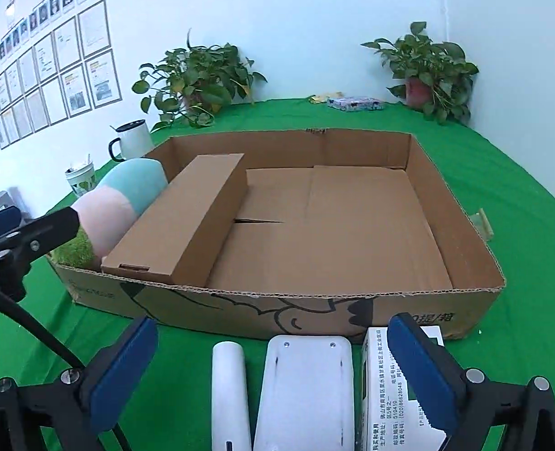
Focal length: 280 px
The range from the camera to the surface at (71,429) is 0.039 m.
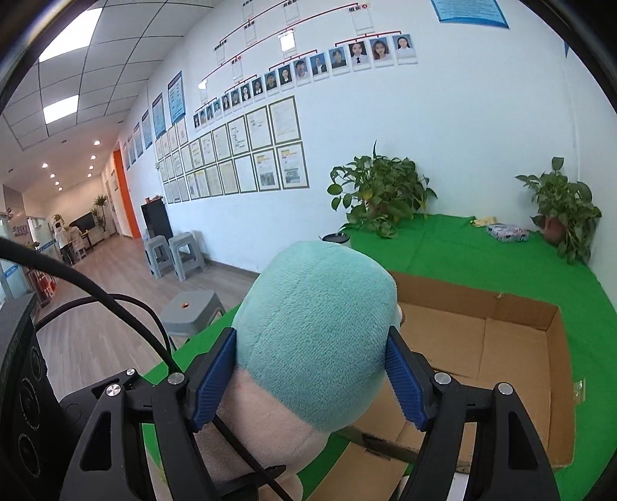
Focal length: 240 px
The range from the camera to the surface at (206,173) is 2.164 m.
